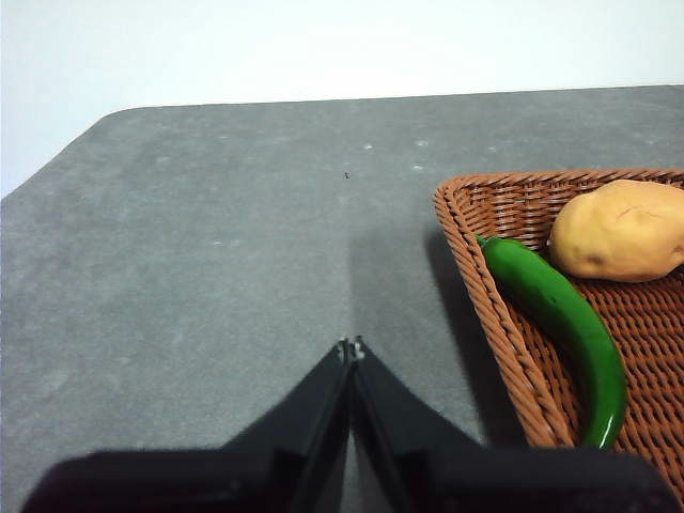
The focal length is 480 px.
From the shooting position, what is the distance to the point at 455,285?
34.5 centimetres

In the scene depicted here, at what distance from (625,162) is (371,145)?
10.75 inches

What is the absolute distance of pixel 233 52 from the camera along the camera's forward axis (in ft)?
2.269

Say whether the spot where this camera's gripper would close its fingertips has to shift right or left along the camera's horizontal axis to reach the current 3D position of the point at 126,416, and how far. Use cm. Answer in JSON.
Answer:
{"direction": "left", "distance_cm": 11.8}

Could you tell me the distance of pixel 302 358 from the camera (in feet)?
0.952

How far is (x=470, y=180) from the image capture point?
1.137 feet

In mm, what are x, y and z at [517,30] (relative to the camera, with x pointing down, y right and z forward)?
(-327, 242, 704)

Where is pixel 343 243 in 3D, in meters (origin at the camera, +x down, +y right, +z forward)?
(-0.012, -0.005, 0.396)

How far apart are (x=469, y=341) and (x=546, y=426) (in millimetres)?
122

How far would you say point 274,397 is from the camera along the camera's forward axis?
0.266 meters

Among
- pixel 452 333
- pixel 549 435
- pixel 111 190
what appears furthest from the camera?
pixel 111 190

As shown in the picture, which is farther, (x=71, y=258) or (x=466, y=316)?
(x=71, y=258)

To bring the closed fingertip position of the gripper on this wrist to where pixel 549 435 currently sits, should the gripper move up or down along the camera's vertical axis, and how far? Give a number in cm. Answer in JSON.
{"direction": "down", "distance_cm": 3.7}

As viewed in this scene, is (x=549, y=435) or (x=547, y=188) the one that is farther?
(x=547, y=188)

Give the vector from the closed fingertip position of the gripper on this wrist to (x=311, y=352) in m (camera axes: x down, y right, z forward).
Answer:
(0.031, -0.023, 0.162)

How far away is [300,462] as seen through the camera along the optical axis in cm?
7.0

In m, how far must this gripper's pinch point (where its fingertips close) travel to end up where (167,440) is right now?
0.159

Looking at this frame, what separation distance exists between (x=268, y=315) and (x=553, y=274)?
0.587 feet

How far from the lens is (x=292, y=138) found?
60.1cm

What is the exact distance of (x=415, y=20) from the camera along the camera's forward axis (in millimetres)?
687

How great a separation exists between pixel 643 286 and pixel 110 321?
0.350 m

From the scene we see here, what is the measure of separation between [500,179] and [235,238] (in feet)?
0.705

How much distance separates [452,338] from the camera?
0.301 metres

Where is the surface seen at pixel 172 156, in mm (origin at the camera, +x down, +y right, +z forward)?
(-116, -204, 560)

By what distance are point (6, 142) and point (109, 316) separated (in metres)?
0.575

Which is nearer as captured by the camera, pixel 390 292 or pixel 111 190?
pixel 390 292

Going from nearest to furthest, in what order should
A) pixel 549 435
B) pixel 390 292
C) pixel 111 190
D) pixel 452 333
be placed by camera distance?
pixel 549 435, pixel 452 333, pixel 390 292, pixel 111 190
